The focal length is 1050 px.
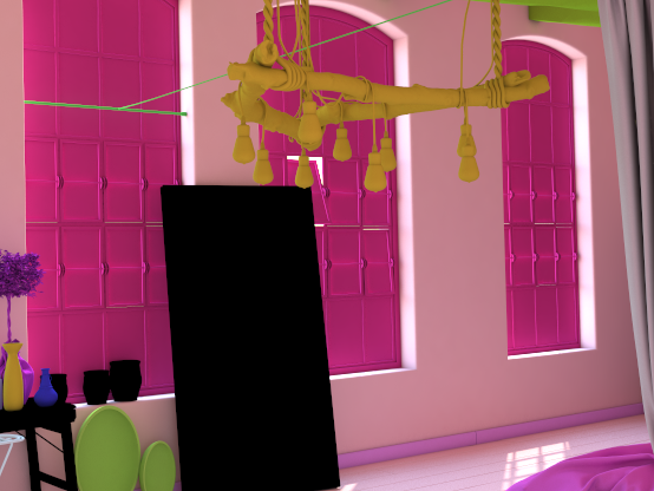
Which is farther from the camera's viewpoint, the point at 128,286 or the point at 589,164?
the point at 589,164

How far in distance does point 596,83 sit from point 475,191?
2054mm

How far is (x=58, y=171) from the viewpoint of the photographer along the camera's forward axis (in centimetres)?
722

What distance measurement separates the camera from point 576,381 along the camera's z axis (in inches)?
391

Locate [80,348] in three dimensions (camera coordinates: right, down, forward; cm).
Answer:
(-168, 70, 729)

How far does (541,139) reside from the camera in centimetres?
1006

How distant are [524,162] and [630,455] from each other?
451 cm

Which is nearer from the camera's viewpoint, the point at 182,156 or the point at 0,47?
the point at 0,47

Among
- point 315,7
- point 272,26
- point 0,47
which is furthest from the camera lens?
point 315,7

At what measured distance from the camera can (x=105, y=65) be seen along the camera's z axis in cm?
745

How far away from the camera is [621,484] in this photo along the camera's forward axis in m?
5.69

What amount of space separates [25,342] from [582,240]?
222 inches

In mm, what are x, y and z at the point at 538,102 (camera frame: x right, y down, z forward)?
(2059, -1394, 10049)

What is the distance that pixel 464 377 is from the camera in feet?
29.8

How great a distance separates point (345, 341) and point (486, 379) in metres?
1.47

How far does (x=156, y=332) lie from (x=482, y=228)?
125 inches

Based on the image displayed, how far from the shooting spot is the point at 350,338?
8636mm

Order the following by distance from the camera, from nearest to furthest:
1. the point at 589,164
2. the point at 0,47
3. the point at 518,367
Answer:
the point at 0,47, the point at 518,367, the point at 589,164

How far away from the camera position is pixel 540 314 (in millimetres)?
9981

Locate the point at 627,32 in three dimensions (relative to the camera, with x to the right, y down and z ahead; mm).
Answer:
(1125, -798, 3850)

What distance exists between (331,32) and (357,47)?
282mm

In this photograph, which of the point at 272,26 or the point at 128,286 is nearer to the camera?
the point at 272,26

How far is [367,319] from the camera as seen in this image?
875 centimetres
